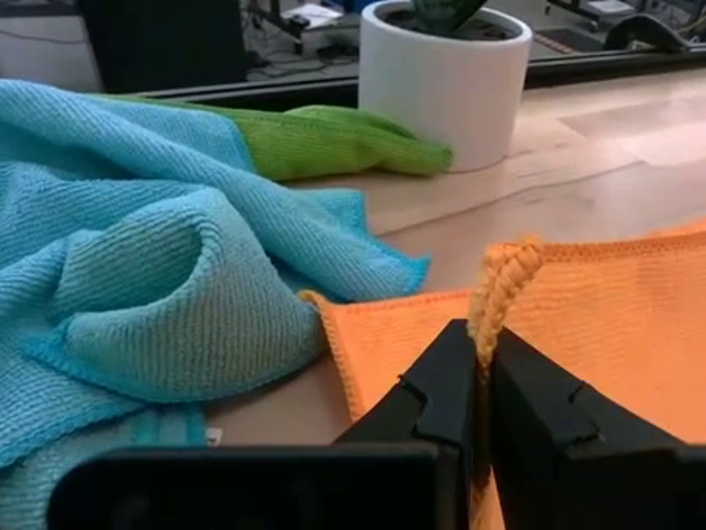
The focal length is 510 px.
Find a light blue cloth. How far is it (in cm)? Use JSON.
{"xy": [47, 210], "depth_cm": 17.2}
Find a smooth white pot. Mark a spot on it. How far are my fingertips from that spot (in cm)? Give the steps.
Where the fingertips would meet: pixel (476, 341), depth ≈ 11.0 cm
Smooth white pot: pixel (441, 83), depth ≈ 26.3 cm
Ahead = object depth - fingertip depth = 26.3 - 11.0 = 15.3 cm
Right of the fingertips ≈ -0.4 cm
Down from the fingertips ≈ -10.7 cm
Total distance = √(ahead² + right² + down²) = √(15.3² + (-0.4)² + (-10.7)²) = 18.7 cm
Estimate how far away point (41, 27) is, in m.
2.464
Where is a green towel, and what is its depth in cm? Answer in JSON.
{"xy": [308, 141], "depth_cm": 25.5}
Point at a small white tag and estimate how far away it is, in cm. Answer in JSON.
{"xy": [214, 433], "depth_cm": 15.2}
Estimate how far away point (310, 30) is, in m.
2.916
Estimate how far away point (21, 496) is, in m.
0.119
